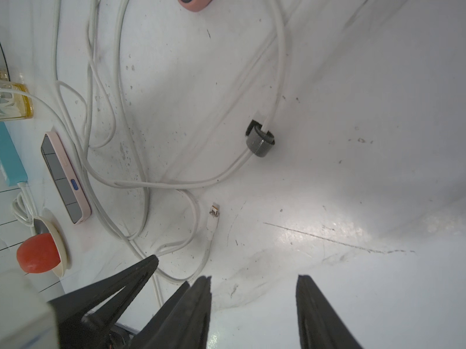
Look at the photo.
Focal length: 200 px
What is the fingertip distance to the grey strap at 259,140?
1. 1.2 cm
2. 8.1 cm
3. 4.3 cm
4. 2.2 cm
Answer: 2
